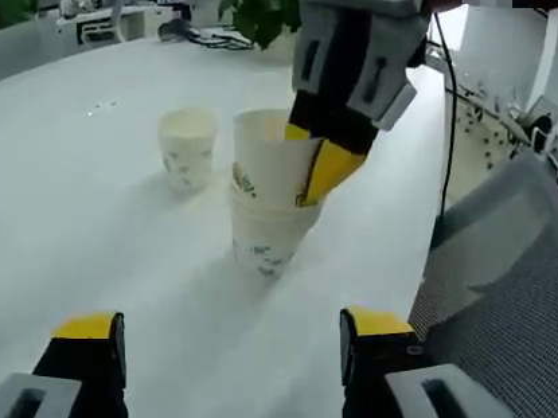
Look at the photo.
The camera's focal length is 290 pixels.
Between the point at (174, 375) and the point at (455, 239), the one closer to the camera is the point at (174, 375).
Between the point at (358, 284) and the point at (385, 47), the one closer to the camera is the point at (385, 47).
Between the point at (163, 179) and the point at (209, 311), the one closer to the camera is the point at (209, 311).
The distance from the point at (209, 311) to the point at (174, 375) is 6.5 cm.
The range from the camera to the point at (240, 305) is 23.9 cm.
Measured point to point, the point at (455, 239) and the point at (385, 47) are 35.4 cm apart.
